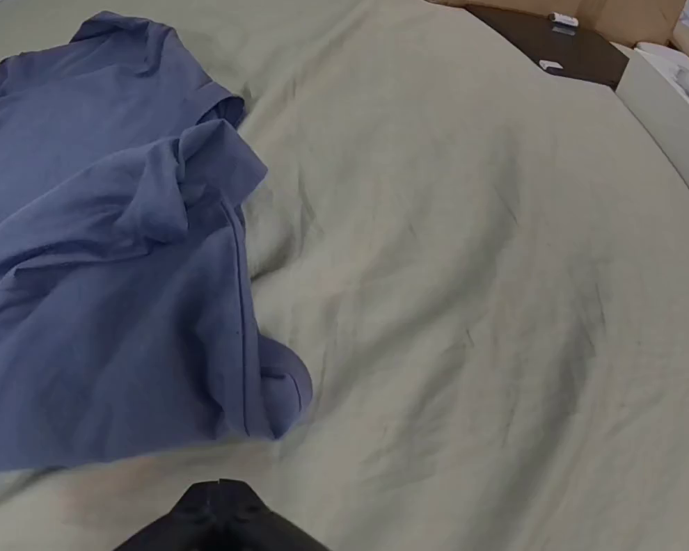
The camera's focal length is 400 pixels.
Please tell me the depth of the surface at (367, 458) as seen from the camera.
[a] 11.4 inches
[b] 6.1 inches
b
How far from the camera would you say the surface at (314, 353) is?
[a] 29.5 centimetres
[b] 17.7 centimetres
b
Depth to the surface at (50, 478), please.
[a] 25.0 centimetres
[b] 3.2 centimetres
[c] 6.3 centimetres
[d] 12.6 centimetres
d
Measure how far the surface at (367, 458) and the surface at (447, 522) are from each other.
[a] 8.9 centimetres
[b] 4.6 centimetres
b
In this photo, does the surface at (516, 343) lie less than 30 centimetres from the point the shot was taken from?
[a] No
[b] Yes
b
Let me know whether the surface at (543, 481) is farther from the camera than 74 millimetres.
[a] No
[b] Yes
b
